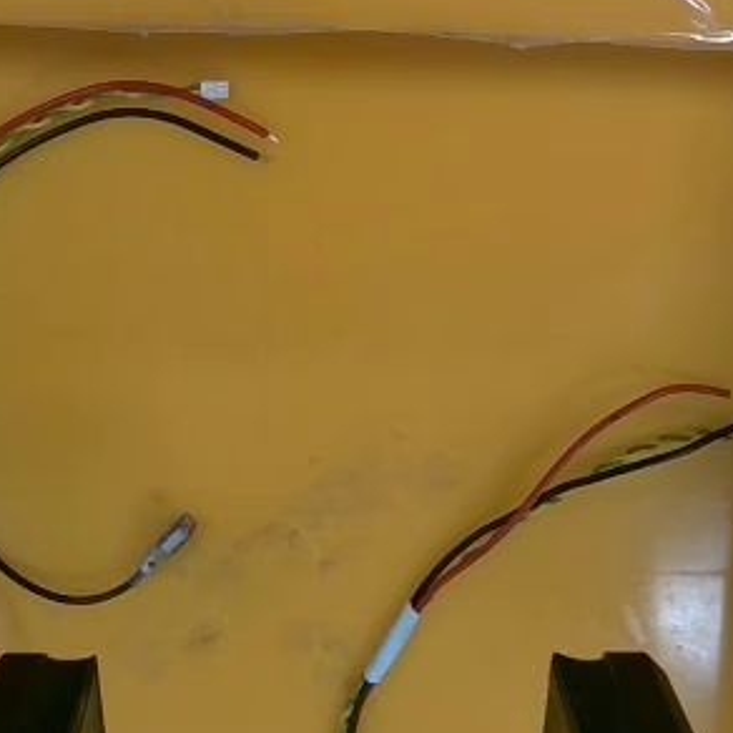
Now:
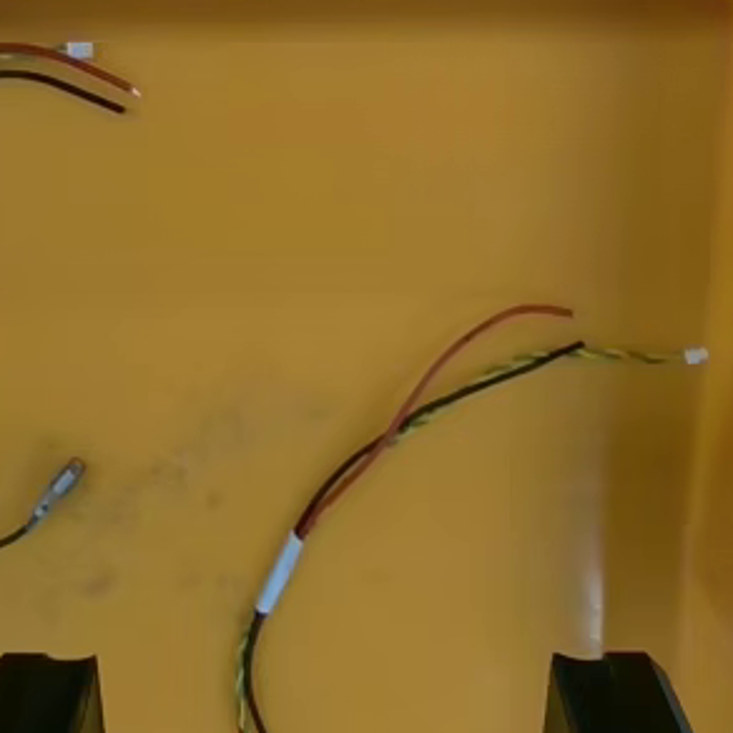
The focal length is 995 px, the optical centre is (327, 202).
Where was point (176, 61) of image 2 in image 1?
[319, 106]
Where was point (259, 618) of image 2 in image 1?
[367, 687]
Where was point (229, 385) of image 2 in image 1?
[353, 449]
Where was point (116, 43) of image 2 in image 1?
[255, 84]
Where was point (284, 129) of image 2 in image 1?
[432, 183]
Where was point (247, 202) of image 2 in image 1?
[385, 259]
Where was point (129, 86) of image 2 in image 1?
[265, 132]
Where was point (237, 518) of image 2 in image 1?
[351, 585]
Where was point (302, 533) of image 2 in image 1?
[419, 605]
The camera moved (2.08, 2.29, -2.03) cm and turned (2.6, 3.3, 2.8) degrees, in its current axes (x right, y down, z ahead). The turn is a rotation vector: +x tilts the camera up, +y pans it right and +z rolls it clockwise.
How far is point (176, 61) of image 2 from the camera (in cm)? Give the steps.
Match in image 1: (319, 106)
Lens distortion: small
Without the rotation = (319, 106) rotated by (-2.6, -3.3, -2.8) degrees = (258, 153)
Parallax in y = 153 - 61 = 92 px
Pixels from centre = 153 - 202 = -49 px
Depth = (focal length × move down - pixels from centre × move ahead) / parallax = (995 × 2.29 - (-49) × (-2.03)) / 92 = (2278.55 - 99.47) / 92 = 2179.08 / 92 = 23.7 cm
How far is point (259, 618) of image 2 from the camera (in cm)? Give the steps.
Match in image 1: (367, 687)
Lens distortion: small
Without the rotation = (367, 687) rotated by (-2.6, -3.3, -2.8) degrees = (335, 742)
Parallax in y = 742 - 618 = 124 px
Pixels from centre = 742 - 202 = 540 px
Depth = (focal length × move down - pixels from centre × move ahead) / parallax = (995 × 2.29 - 540 × (-2.03)) / 124 = (2278.55 - (-1096.2)) / 124 = 3374.75 / 124 = 27.2 cm
